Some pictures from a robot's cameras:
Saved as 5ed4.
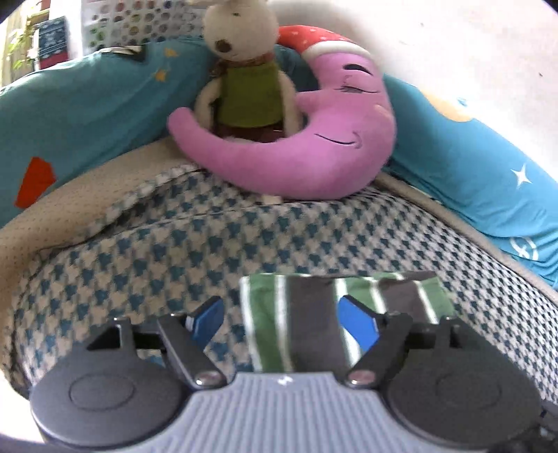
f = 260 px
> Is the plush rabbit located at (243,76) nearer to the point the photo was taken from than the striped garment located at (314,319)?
nope
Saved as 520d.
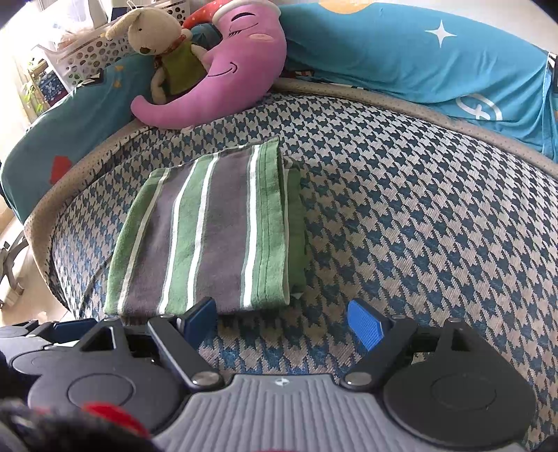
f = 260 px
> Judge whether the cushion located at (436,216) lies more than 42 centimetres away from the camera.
nope
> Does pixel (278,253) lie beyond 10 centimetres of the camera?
yep
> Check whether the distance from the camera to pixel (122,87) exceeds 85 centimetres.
nope
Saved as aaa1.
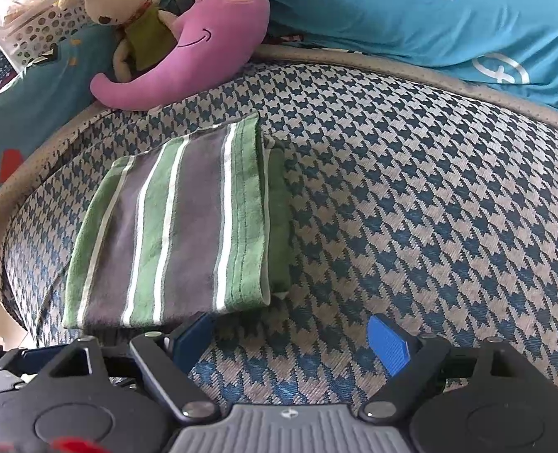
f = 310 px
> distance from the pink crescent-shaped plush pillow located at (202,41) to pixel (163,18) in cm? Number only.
14.9
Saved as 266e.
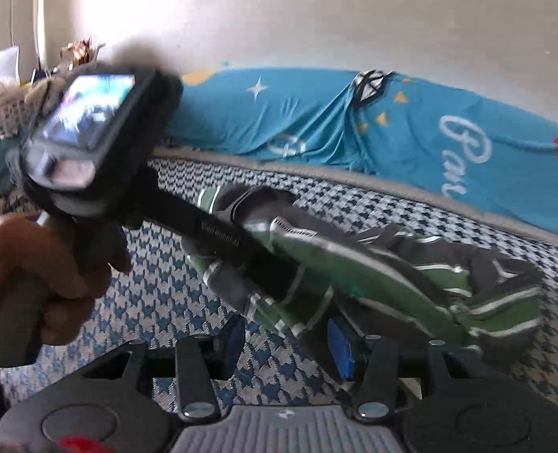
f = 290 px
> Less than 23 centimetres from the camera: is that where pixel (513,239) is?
nope
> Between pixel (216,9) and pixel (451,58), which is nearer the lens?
pixel (451,58)
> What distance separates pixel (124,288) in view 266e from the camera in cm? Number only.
28.4
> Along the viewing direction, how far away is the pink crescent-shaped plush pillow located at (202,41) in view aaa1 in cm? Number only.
34.5
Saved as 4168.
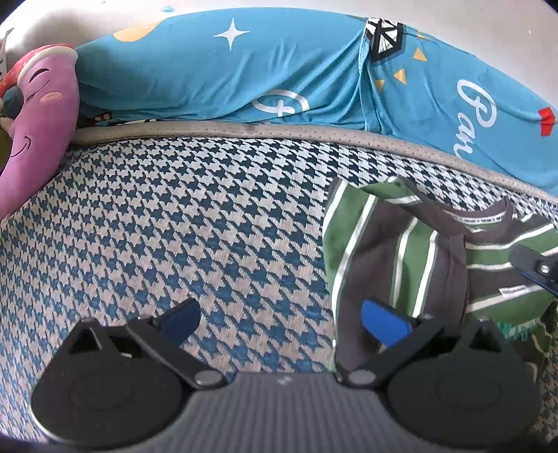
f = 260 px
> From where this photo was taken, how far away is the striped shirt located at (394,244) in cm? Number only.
22.3
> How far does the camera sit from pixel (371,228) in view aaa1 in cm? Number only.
22.6
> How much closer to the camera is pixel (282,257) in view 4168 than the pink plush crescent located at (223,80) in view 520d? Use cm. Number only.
10.9
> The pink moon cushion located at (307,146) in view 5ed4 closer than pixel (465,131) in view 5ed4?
yep
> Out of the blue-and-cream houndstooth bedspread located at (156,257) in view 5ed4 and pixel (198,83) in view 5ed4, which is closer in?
blue-and-cream houndstooth bedspread located at (156,257) in view 5ed4
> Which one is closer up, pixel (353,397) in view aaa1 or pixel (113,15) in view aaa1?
pixel (353,397) in view aaa1
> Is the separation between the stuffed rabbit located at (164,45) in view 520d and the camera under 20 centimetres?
nope
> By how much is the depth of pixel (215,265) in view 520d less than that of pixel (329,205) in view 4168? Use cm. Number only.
3.2
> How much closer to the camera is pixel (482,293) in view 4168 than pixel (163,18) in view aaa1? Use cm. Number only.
22.8
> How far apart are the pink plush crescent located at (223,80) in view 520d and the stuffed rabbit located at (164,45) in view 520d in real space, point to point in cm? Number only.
18.7
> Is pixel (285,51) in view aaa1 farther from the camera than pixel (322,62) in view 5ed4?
yep
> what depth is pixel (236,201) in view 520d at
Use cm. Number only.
23.1
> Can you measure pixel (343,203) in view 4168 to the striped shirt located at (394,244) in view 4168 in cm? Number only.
6.1
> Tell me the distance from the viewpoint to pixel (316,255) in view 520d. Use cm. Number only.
22.6
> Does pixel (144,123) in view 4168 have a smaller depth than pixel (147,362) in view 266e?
nope
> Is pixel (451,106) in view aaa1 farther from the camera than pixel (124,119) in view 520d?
nope
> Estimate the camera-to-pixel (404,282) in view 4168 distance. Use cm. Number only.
20.2
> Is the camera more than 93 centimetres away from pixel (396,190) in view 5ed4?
nope
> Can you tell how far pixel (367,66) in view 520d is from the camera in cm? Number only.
34.9
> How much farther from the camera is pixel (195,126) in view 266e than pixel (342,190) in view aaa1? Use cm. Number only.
33.3
